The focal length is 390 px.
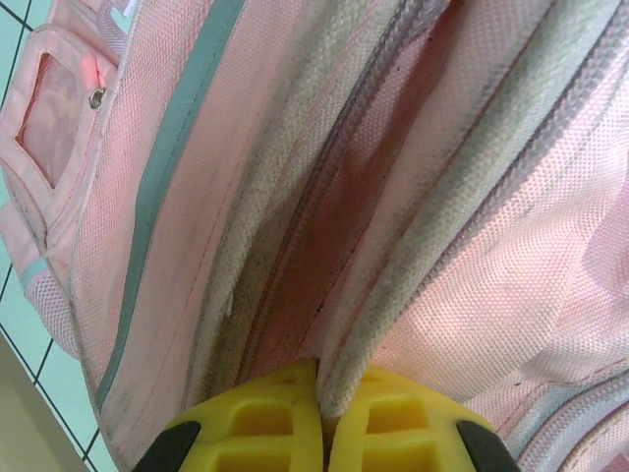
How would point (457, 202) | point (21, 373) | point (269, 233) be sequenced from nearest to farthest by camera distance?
point (457, 202) < point (269, 233) < point (21, 373)

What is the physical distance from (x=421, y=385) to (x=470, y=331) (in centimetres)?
1.5

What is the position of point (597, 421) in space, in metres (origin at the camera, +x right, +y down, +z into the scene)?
(0.076, 0.049, 0.103)

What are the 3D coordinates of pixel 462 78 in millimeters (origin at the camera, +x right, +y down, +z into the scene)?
(23, -25, 60)

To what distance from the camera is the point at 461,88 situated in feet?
0.198

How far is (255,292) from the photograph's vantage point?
0.092m

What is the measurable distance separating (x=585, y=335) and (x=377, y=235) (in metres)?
0.063

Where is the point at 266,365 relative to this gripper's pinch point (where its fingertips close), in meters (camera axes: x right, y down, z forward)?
(-0.013, -0.002, 0.005)

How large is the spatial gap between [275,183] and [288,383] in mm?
41

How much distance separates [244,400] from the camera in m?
0.071

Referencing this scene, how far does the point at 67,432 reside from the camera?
380mm

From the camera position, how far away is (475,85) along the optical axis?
5.9cm

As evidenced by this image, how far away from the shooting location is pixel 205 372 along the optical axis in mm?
97

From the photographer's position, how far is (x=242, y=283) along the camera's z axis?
0.295 ft

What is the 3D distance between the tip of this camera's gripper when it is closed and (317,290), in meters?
0.023

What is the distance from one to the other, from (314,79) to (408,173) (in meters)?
0.027

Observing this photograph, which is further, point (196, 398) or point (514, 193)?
point (196, 398)

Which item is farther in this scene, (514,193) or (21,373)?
(21,373)

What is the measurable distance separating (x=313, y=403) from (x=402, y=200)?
3.9 cm

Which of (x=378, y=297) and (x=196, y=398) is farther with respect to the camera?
(x=196, y=398)

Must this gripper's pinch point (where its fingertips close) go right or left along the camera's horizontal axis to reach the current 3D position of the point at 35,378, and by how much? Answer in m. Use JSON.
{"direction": "left", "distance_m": 0.291}

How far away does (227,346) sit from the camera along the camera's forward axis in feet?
0.313

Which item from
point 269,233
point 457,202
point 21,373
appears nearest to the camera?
point 457,202

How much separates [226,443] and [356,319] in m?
0.028

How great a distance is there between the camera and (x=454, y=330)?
7.8 cm

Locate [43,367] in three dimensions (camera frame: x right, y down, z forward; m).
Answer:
(-0.276, 0.132, 0.394)

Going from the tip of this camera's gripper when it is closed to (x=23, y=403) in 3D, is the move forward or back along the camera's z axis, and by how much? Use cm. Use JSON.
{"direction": "forward", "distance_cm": 32.5}
